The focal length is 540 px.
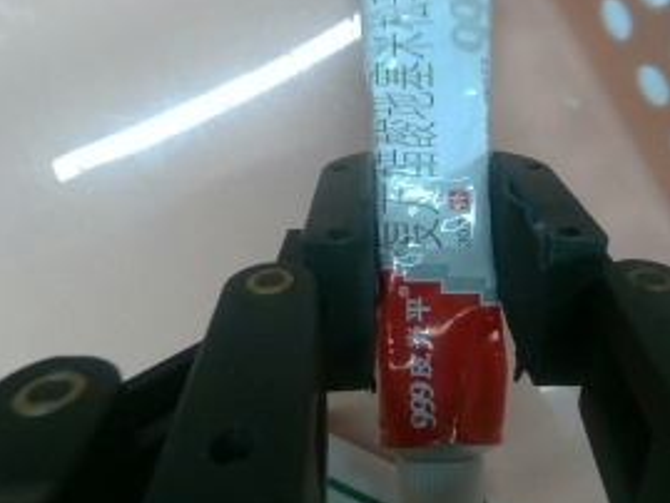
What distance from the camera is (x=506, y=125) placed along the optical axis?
121 millimetres

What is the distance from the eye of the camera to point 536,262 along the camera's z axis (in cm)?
7.8

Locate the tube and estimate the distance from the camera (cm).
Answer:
(432, 170), 9.6 cm

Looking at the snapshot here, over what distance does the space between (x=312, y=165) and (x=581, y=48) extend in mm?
68

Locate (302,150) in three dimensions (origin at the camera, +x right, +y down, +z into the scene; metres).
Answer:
(-0.007, -0.024, 0.129)

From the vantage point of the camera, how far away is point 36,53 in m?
0.138

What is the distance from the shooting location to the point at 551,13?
11.7 centimetres

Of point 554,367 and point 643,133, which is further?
point 643,133

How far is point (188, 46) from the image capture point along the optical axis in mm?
132

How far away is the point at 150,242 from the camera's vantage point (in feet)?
0.447

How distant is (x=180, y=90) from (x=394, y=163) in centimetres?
6.3

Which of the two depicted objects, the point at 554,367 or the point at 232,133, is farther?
the point at 232,133

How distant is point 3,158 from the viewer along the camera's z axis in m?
0.140

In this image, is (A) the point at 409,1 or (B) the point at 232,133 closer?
(A) the point at 409,1

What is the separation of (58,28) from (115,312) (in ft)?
0.228

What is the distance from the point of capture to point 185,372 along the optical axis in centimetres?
7.6

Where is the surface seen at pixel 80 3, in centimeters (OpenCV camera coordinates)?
(-6.0, -5.9, 13.6)

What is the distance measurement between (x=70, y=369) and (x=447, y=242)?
0.061 m
